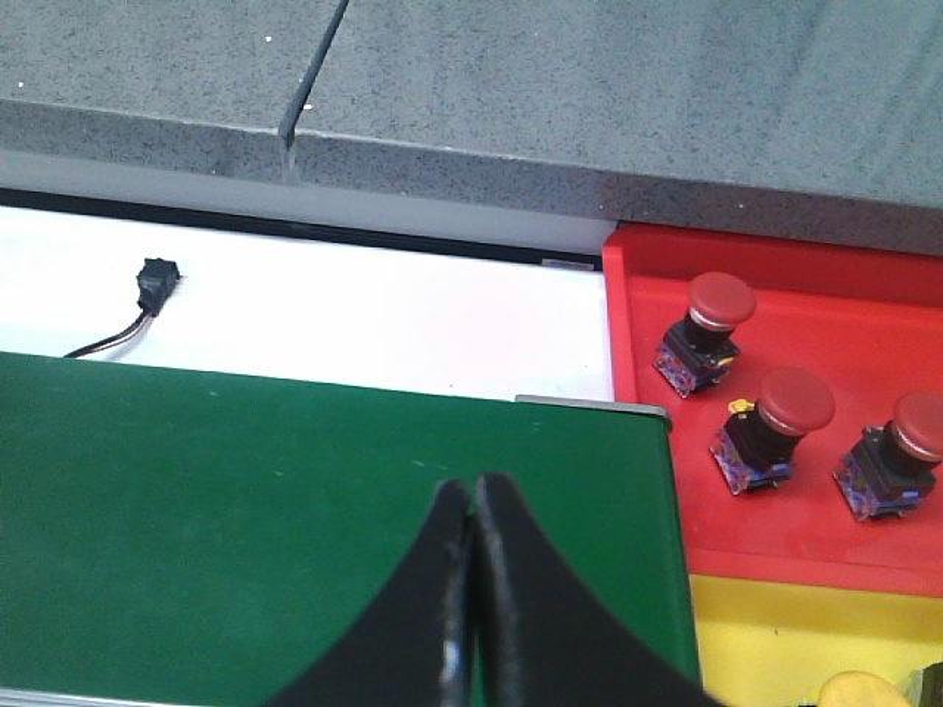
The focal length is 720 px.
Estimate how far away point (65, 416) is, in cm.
33.6
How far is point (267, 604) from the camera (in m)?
0.288
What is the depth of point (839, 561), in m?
0.388
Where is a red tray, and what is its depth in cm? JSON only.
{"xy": [852, 315], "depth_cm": 51.2}
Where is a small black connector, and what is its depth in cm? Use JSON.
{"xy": [158, 276], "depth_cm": 47.6}
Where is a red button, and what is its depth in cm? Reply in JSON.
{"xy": [797, 404], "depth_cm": 36.0}
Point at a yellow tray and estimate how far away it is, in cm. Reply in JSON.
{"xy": [774, 639], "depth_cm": 35.8}
